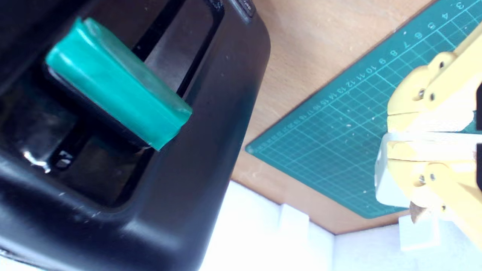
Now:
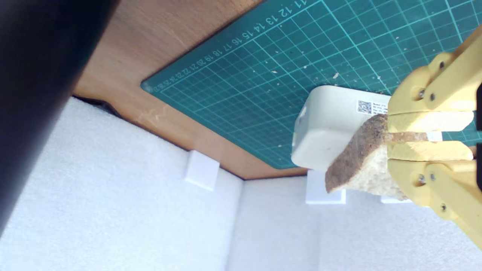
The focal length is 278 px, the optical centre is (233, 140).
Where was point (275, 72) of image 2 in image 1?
[349, 125]
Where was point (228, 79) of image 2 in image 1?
[312, 135]
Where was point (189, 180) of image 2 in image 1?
[281, 233]
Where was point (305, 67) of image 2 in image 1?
[373, 118]
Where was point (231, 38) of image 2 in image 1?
[312, 106]
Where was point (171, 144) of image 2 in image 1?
[265, 199]
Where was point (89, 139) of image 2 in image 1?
hidden
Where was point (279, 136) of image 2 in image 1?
[362, 181]
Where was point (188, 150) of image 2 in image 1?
[279, 204]
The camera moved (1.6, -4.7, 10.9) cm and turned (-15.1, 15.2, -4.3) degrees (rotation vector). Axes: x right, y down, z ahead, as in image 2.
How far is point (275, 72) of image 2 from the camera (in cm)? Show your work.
Same point in image 1: (349, 125)
Lens distortion: small
Without the rotation = (349, 125) rotated by (15.1, -15.2, 4.3) degrees = (276, 58)
Parallax in y = 58 - 72 = -14 px
Pixels from centre = 58 - 140 = -82 px
Depth = (focal length · move down - pixels from centre · move ahead) / parallax = (278 · (-4.7) - (-82) · 10.9) / (-14) = (-1306.6 - (-893.8)) / (-14) = -412.8 / (-14) = 29.5 cm
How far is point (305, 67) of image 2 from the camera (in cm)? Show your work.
Same point in image 1: (373, 118)
Lens distortion: small
Without the rotation = (373, 118) rotated by (15.1, -15.2, 4.3) degrees = (298, 54)
Parallax in y = 54 - 67 = -13 px
Pixels from centre = 54 - 140 = -86 px
Depth = (focal length · move down - pixels from centre · move ahead) / parallax = (278 · (-4.7) - (-86) · 10.9) / (-13) = (-1306.6 - (-937.4)) / (-13) = -369.2 / (-13) = 28.4 cm
